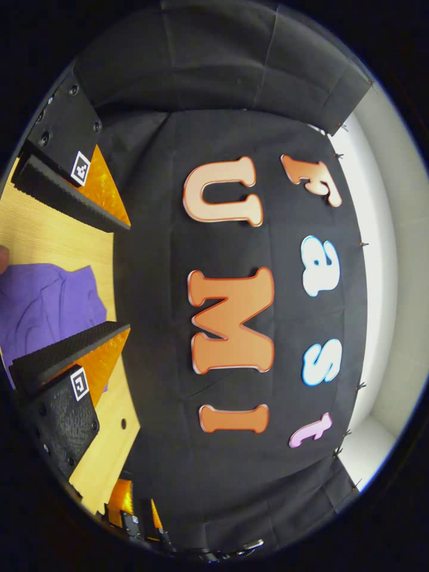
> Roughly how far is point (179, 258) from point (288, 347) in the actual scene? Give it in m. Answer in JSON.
{"answer_m": 0.618}
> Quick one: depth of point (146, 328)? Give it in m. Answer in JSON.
{"answer_m": 0.762}
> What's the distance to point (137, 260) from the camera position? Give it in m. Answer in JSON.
{"answer_m": 0.762}
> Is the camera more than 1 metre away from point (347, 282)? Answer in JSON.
{"answer": false}
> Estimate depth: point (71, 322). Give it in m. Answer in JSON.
{"answer_m": 0.425}
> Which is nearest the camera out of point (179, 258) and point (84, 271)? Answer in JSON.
{"answer": "point (84, 271)"}
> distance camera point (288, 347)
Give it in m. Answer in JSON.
{"answer_m": 0.696}
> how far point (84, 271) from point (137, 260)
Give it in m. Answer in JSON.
{"answer_m": 0.279}
